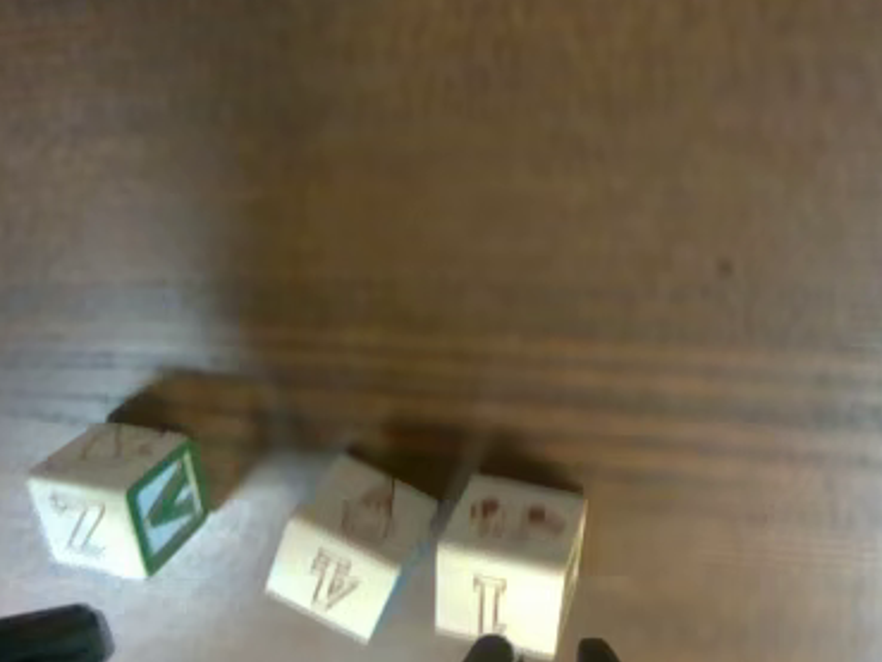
The width of the pale tan-marked cube located at <357, 529> is 29 mm.
Relative to the camera, the pale tan-marked cube located at <357, 529> sits at a depth of 189 mm.
